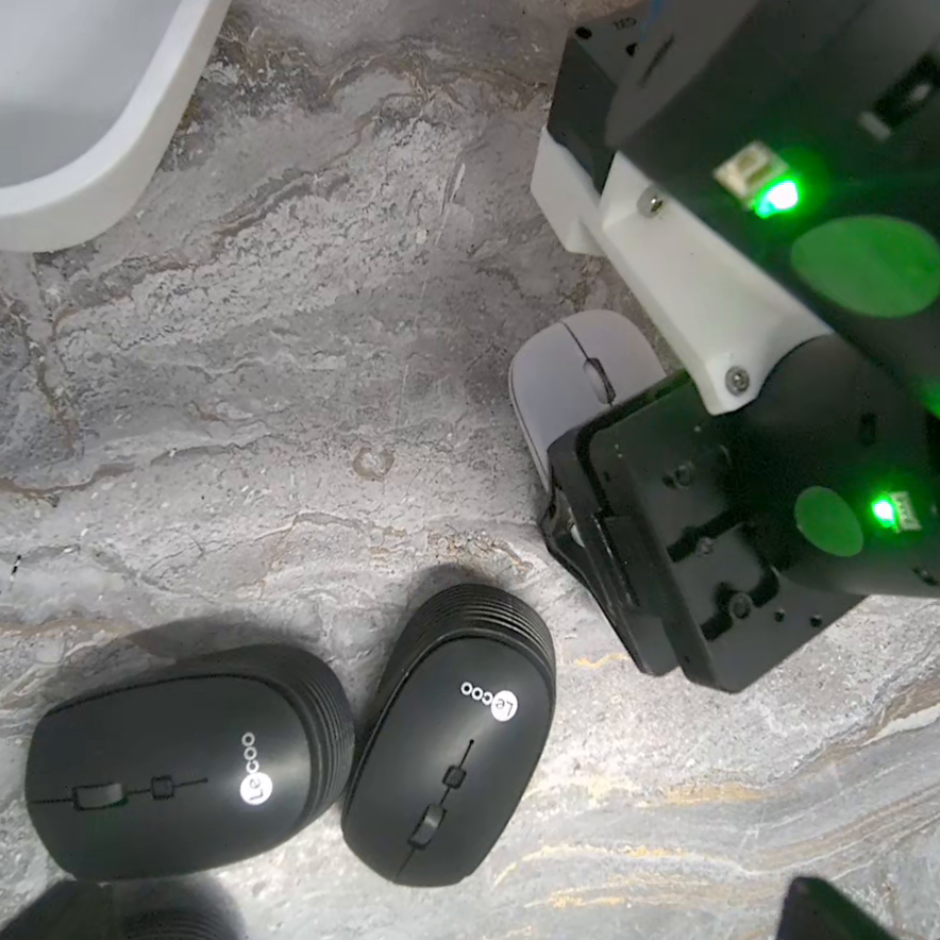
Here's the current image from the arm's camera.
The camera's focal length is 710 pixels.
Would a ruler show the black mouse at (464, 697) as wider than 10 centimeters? no
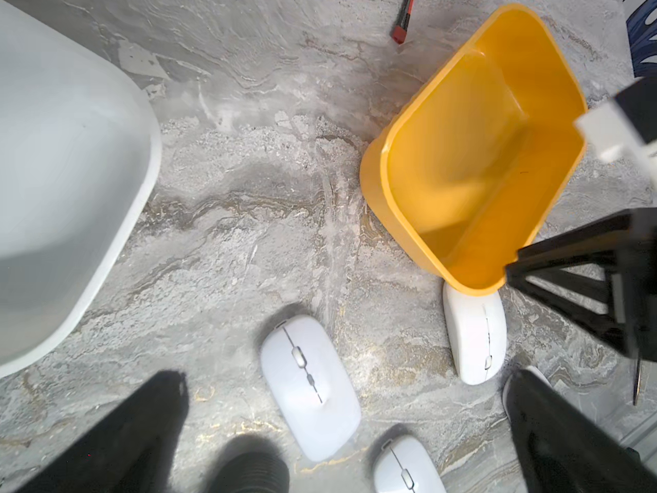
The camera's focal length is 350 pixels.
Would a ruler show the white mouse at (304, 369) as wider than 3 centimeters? yes
